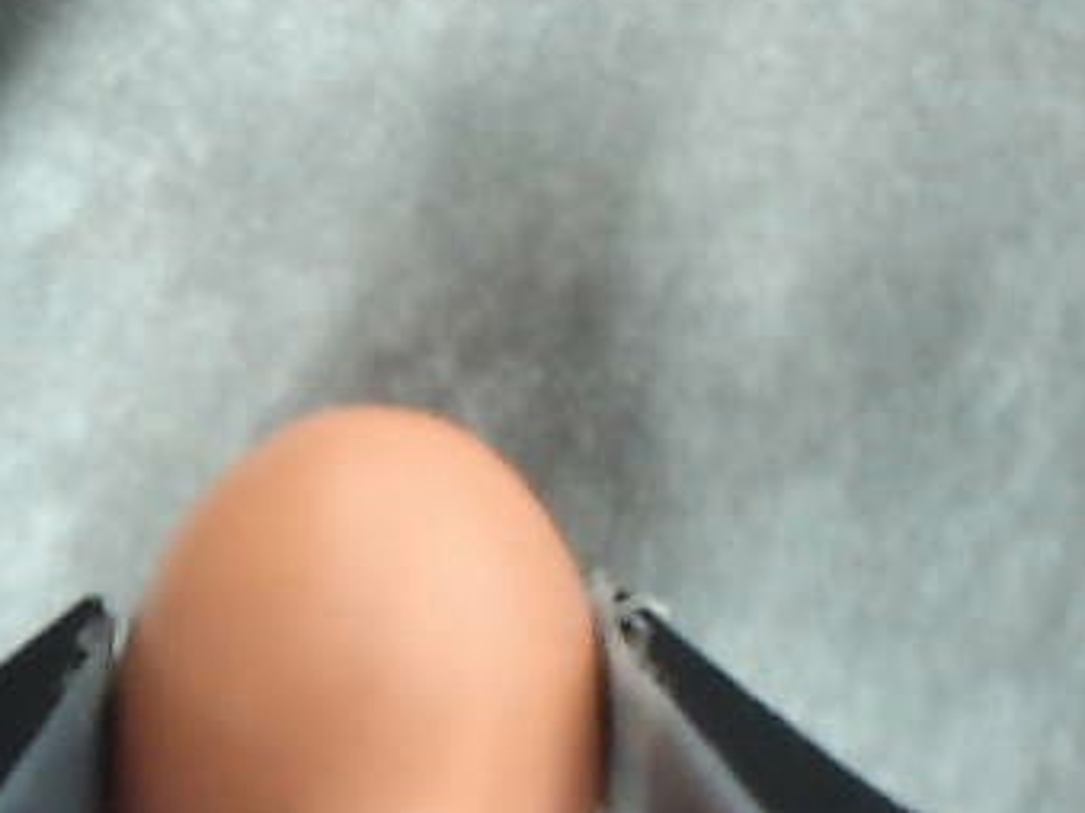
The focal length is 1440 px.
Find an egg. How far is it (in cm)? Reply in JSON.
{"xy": [360, 744], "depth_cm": 10.4}
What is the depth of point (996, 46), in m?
0.14
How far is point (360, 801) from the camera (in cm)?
10.3
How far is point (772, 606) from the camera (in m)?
0.14
